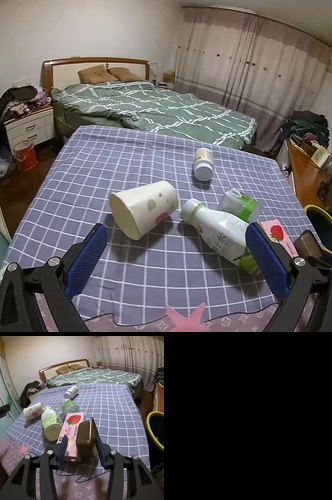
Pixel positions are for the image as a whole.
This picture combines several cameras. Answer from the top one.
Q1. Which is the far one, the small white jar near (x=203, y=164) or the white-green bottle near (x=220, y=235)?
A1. The small white jar

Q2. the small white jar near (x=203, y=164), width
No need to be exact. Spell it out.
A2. Four centimetres

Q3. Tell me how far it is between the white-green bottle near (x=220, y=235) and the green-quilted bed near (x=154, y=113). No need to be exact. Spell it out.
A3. One hundred twenty-two centimetres

